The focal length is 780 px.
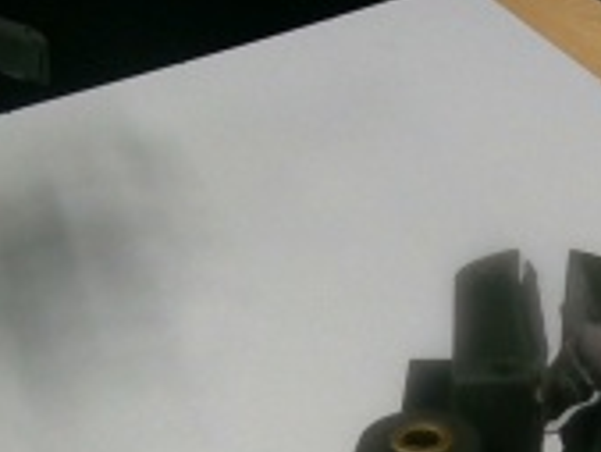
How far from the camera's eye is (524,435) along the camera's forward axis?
2.93 inches

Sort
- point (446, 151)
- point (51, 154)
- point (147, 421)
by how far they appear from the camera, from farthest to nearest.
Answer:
point (51, 154) > point (446, 151) > point (147, 421)

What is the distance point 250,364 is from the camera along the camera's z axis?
0.391 meters

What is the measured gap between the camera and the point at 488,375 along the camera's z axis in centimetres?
7.6

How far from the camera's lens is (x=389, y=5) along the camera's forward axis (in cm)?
65.4

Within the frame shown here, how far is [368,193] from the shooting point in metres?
0.474

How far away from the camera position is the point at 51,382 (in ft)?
1.343

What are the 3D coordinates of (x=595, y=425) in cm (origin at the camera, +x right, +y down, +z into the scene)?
(3.0, 2.0, 7.3)

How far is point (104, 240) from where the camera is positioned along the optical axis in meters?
0.487

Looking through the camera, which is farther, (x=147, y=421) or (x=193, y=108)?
(x=193, y=108)

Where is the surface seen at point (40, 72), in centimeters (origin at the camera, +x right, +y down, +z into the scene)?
(-12.0, -7.2, 41.0)

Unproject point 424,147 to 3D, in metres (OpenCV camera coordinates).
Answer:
(0.081, -0.051, 0.498)

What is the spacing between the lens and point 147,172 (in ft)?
1.744

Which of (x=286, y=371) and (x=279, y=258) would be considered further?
(x=279, y=258)

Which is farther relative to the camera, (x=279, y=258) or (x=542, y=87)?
(x=542, y=87)

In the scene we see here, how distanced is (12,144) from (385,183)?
0.877 ft

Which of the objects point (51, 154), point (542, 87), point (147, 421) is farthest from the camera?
point (51, 154)

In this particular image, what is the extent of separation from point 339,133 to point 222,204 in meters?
0.094

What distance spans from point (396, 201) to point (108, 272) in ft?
0.550

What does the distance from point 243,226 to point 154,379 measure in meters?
0.113

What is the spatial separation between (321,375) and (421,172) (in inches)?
6.35

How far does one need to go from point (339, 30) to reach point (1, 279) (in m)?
0.313

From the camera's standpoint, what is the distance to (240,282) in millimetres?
436
